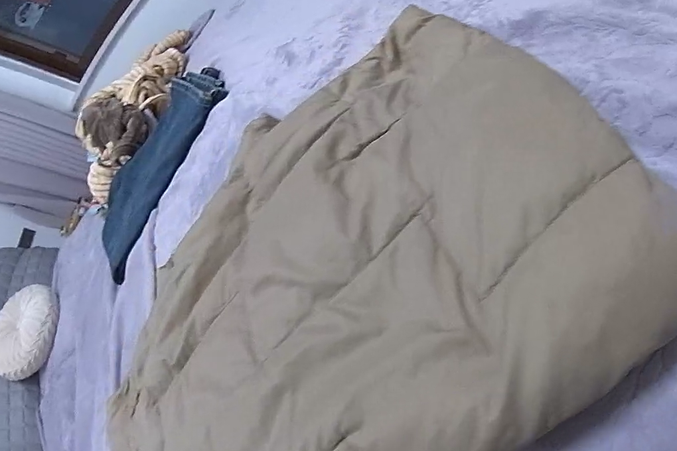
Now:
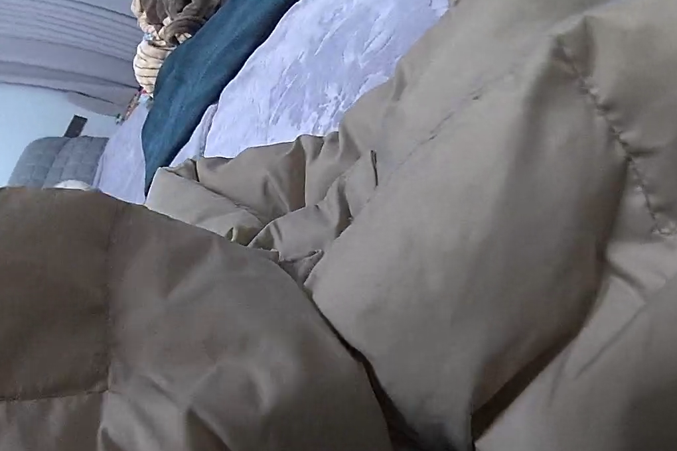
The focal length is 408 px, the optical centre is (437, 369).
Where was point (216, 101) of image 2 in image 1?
[156, 206]
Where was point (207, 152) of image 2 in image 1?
[156, 242]
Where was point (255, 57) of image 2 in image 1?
[178, 174]
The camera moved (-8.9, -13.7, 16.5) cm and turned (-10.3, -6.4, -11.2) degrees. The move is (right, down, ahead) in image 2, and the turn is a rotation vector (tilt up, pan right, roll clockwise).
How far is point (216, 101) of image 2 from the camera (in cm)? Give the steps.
Same point in image 1: (156, 206)
Lens distortion: too large to triangulate
Depth ≈ 36.6 cm
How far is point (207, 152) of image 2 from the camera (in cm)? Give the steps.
Same point in image 1: (156, 242)
Lens distortion: too large to triangulate
Depth ≈ 35.2 cm
